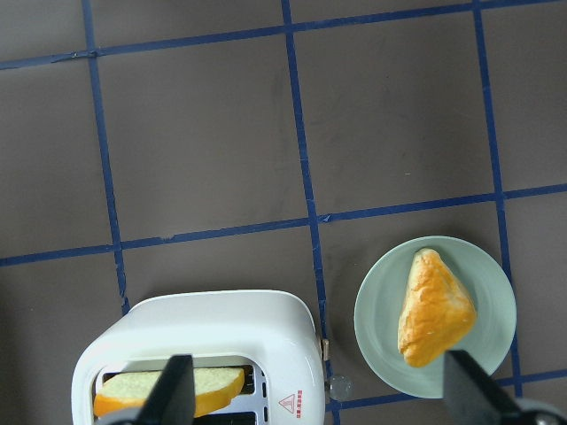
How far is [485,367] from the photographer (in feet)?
1.667

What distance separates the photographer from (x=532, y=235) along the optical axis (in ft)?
1.711

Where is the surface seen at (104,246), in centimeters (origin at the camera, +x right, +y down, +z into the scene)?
(-22.8, 4.6, 50.7)

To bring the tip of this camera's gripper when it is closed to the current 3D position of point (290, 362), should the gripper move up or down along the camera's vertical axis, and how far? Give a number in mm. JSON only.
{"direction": "down", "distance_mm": 72}

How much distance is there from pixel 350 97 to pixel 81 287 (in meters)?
0.409

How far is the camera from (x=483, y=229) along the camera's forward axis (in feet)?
1.706

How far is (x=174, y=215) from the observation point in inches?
20.01

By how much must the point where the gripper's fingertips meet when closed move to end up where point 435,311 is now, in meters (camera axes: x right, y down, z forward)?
(0.159, 0.058, 0.314)

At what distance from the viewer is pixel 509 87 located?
0.513m

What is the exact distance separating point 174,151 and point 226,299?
7.52 inches

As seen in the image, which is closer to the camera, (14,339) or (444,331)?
(444,331)

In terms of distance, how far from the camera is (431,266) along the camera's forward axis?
0.484 metres

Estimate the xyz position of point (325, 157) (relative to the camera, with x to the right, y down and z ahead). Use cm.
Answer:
(4.6, -6.6, 51.1)

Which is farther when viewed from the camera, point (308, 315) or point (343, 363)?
point (343, 363)

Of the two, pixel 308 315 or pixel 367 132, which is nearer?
pixel 308 315

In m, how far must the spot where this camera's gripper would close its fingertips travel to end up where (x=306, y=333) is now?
0.235

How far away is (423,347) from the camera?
0.482 m

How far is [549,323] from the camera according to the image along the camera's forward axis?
525 millimetres

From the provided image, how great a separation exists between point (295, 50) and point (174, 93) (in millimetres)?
157

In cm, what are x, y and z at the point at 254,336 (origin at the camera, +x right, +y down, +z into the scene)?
(-3.0, 11.1, 35.6)

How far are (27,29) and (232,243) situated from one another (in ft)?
1.187

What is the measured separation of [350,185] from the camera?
51.3 cm

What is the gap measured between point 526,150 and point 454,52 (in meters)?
0.155

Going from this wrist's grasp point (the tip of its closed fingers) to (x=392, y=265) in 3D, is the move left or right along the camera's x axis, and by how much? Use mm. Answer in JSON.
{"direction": "right", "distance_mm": 117}

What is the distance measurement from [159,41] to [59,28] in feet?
0.402
